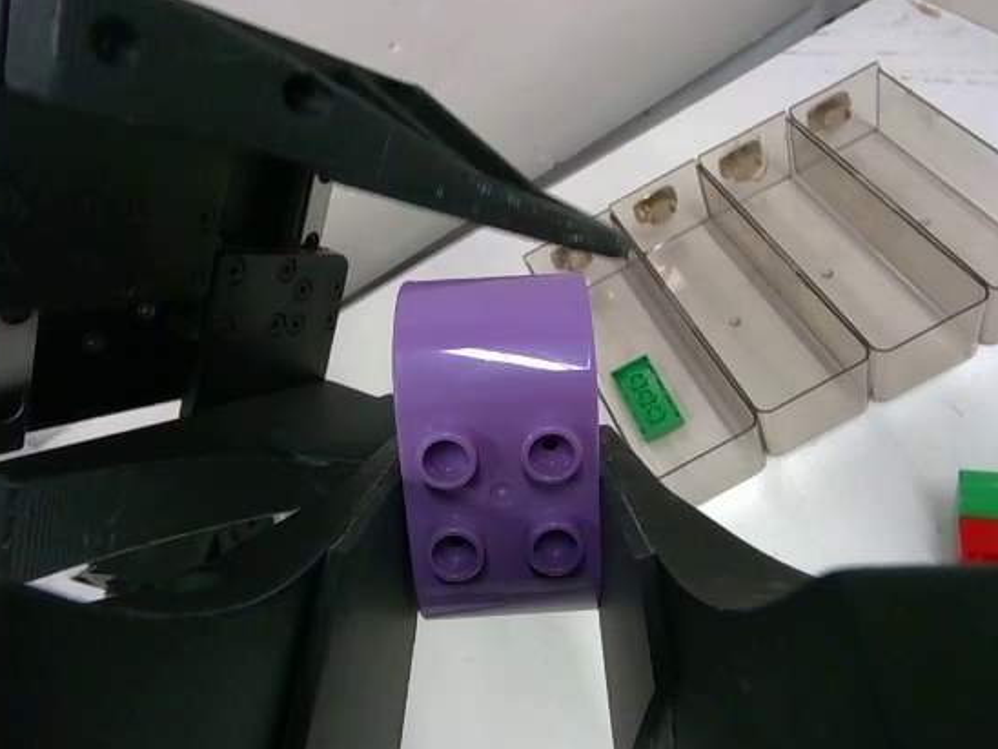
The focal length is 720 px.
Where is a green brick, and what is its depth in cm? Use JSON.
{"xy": [656, 416], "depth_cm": 51.2}
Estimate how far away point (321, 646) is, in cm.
7.2
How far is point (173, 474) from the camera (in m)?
0.144
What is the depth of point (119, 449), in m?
0.142
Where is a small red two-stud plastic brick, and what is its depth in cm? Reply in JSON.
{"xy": [989, 540], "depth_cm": 37.0}
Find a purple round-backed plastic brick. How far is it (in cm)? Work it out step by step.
Location: (494, 376)
Endpoints: (489, 280), (508, 608)
Size in pixels = √((508 − 489)² + (608 − 280)²) = 329 px
Actual size ≈ 5.5 cm
Distance = focal length × actual size ÷ size in pixels = 720 × 5.5 ÷ 329 = 12.0 cm
